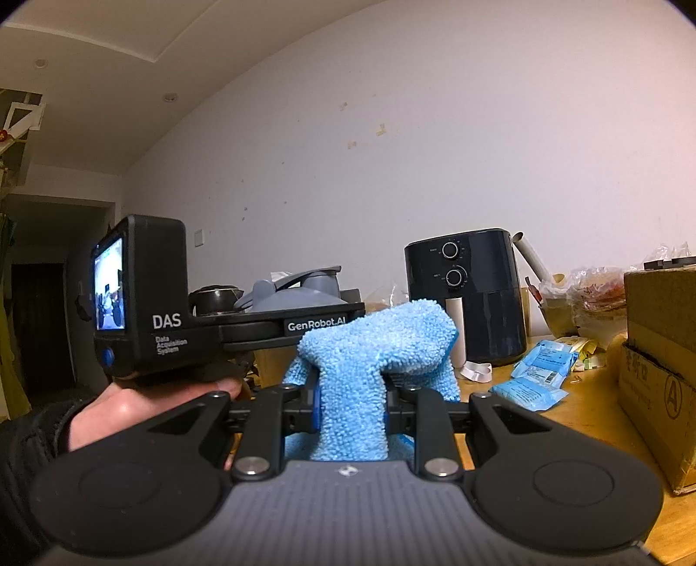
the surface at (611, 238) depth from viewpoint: 0.80 m
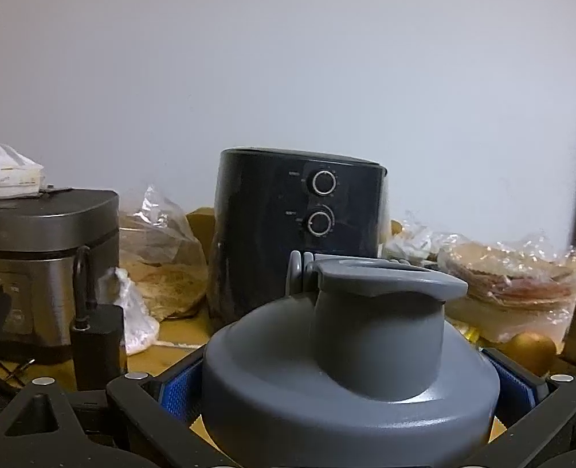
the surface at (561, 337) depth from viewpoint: 0.56 m
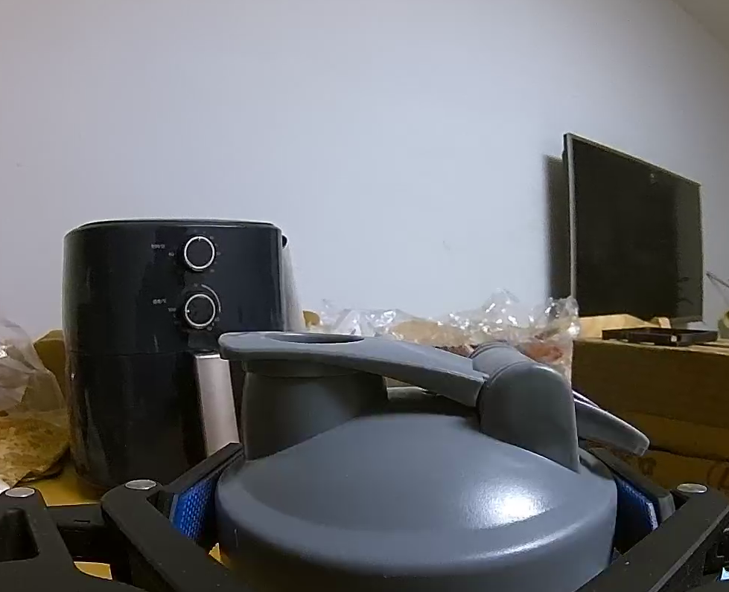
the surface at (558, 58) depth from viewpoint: 1.62 m
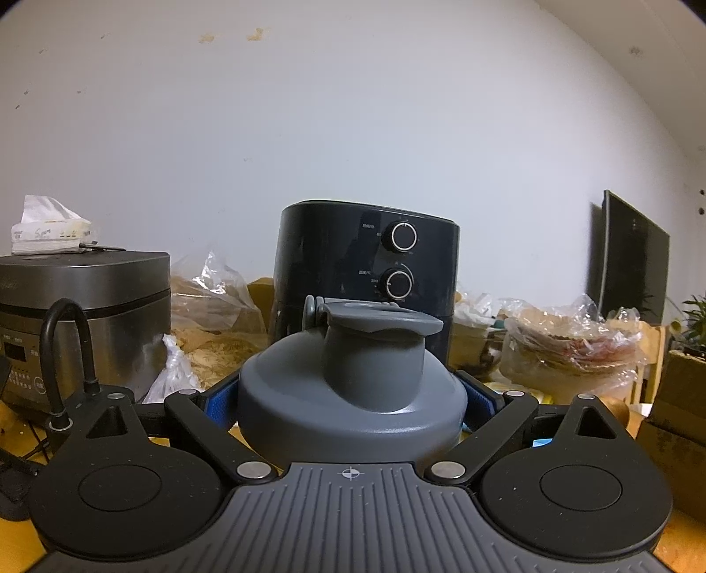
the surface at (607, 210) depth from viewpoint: 1.04 m
